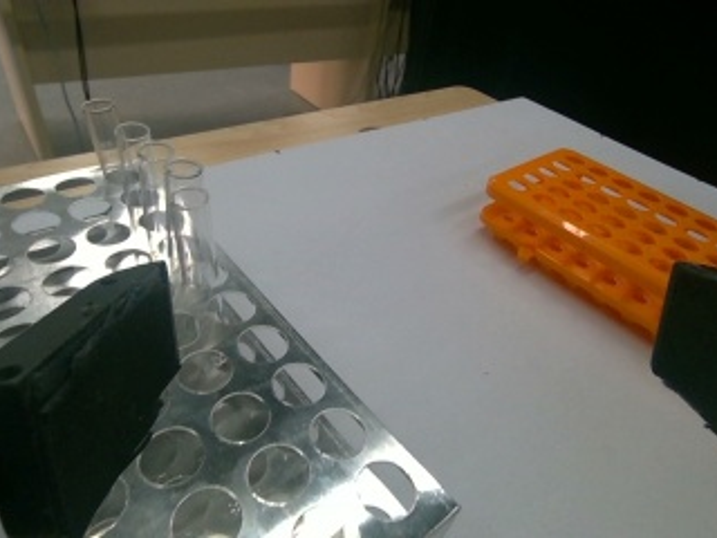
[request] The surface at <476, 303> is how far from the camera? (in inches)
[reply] 13.1 in.
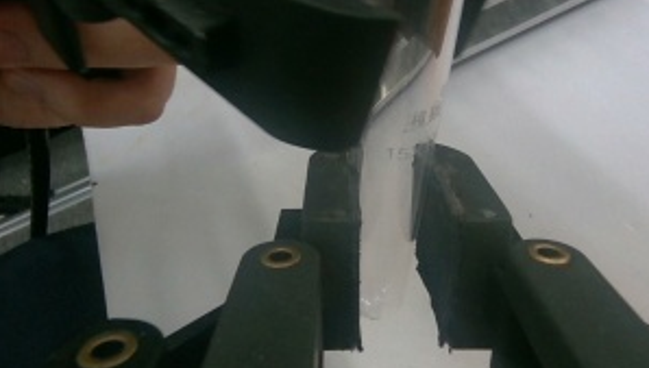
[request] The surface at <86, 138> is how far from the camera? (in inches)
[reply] 13.7 in.
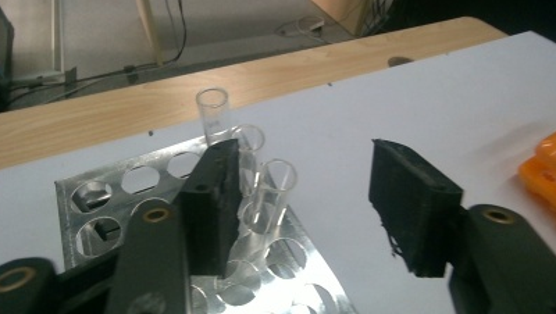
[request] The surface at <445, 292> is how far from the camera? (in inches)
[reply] 8.1 in.
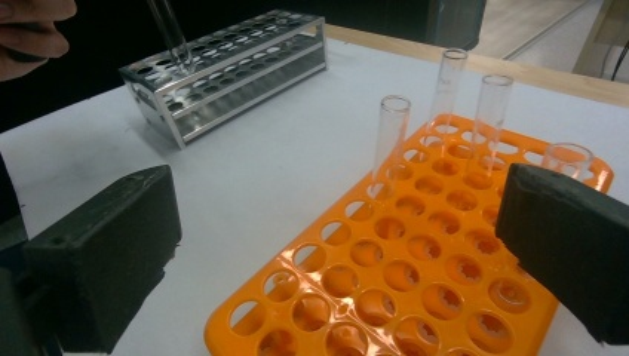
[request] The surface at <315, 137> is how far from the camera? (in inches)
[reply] 13.8 in.
